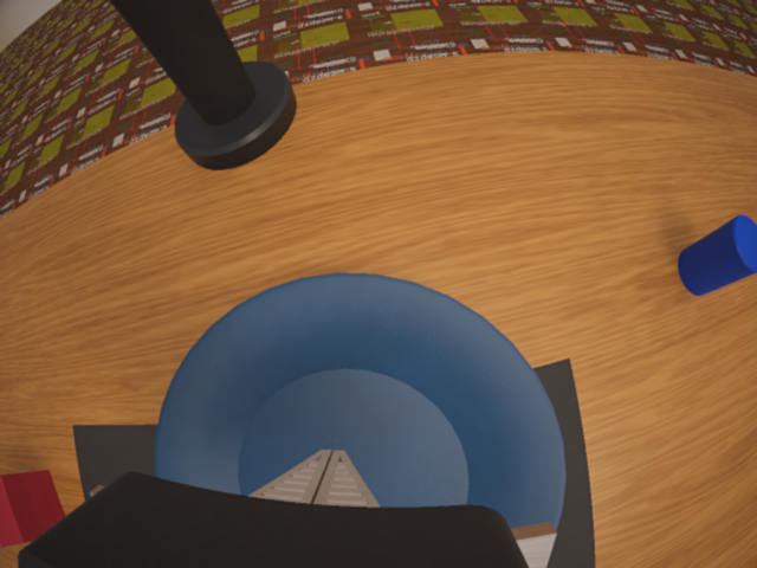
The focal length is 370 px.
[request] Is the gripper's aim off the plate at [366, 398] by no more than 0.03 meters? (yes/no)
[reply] Yes.
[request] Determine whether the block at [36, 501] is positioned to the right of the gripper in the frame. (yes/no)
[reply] No.
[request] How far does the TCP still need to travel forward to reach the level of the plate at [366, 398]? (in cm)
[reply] ~3.6 centimeters.
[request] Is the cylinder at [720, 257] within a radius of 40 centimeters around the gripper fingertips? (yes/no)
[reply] Yes.
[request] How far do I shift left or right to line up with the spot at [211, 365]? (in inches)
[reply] 2.7 inches left.
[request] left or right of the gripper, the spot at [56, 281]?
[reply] Left.
